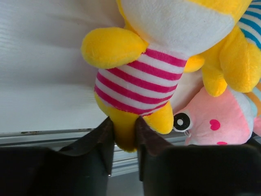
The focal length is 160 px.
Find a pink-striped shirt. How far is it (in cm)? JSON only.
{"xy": [134, 77], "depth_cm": 11.2}
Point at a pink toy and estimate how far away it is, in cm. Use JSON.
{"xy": [216, 122], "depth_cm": 22.3}
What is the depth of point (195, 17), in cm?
9.1
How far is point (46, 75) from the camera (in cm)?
14.9
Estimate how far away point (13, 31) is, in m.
0.120
